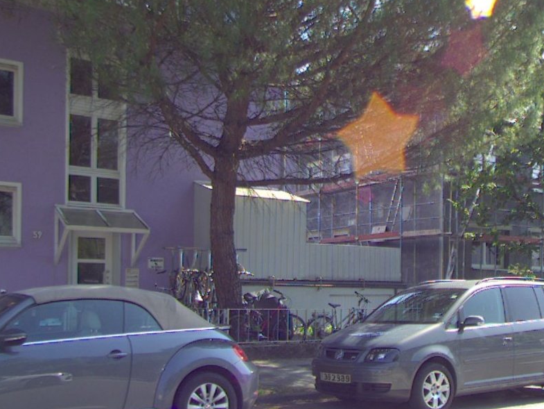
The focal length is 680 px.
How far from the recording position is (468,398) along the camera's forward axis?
855 centimetres

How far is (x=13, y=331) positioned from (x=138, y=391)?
4.12 feet

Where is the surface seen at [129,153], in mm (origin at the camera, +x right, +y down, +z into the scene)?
(-3620, -1210, 17785)

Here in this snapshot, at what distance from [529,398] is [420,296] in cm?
226

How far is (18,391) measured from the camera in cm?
565

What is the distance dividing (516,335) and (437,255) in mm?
13008

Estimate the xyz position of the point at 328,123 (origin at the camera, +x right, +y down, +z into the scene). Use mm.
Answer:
(970, -1307, 11778)

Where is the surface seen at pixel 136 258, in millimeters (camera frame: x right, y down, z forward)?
(-3457, 1346, 17637)

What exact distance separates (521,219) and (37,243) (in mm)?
17118

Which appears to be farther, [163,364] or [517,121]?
[517,121]

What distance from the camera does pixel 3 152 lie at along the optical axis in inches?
638

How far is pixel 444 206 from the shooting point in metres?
23.2

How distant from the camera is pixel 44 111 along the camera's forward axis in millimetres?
16780

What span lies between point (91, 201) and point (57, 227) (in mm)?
1052

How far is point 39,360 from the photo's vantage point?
575cm

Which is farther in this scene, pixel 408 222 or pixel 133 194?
pixel 408 222

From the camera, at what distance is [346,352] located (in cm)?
803

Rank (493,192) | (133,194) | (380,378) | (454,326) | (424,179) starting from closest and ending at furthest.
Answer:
(380,378) < (454,326) < (424,179) < (133,194) < (493,192)

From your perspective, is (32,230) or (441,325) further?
(32,230)

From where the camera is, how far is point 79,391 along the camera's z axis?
5.84m

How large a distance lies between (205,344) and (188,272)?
9366mm

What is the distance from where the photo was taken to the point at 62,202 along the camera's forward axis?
1669cm

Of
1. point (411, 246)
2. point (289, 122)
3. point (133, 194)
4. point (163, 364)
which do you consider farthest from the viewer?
point (411, 246)
